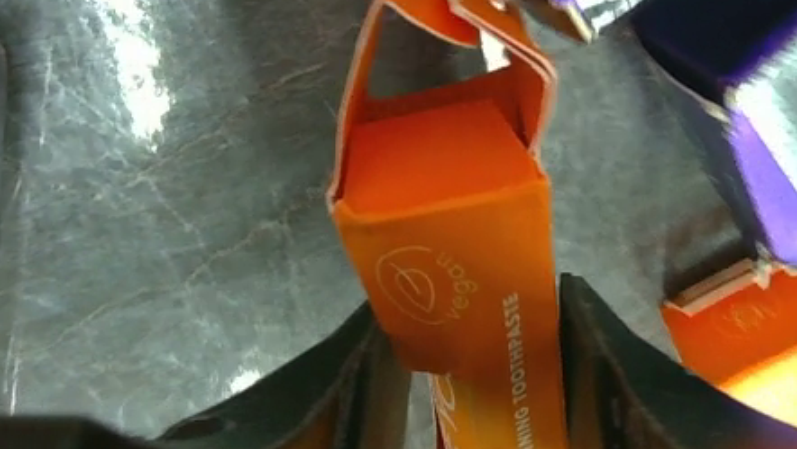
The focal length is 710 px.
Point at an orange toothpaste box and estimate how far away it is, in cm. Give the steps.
Pixel: (440, 195)
Edge pixels: (366, 291), (553, 281)
Apparent size = sqrt((553 - 366)**2 + (291 - 281)**2) = 187 px
True size ~ 2.7 cm
Depth = focal length * true size / apparent size = 710 * 2.7 / 187 = 10.3 cm
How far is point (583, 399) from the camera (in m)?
0.088
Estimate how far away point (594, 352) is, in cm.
10.1
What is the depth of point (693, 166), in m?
0.167
